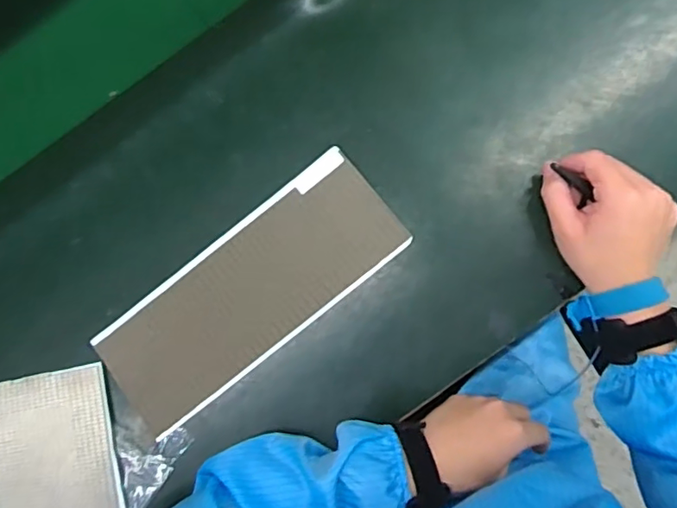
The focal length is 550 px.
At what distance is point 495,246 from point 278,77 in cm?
23.8

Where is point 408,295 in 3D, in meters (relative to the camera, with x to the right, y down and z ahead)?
(0.059, 0.035, 0.477)

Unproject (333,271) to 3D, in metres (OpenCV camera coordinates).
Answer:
(-0.005, 0.016, 0.482)

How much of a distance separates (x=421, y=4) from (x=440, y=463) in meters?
0.387

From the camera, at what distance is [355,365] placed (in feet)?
1.547

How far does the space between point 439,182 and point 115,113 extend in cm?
30.0

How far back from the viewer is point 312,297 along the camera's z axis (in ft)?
1.575

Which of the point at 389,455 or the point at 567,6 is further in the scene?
the point at 567,6

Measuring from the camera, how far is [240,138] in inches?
18.98

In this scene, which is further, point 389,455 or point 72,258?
point 72,258

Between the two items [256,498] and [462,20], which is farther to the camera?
[462,20]

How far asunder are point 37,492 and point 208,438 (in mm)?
161

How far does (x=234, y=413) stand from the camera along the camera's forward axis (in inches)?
18.45

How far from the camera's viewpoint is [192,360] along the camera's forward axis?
479 millimetres

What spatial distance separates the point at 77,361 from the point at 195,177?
7.79 inches

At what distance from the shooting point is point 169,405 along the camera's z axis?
18.62 inches

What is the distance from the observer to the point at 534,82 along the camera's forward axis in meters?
0.476

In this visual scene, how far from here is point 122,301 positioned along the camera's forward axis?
0.489m

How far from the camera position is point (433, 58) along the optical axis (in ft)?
1.589

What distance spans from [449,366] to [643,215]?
7.33 inches

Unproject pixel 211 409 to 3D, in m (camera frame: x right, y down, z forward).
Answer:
(-0.111, 0.135, 0.472)
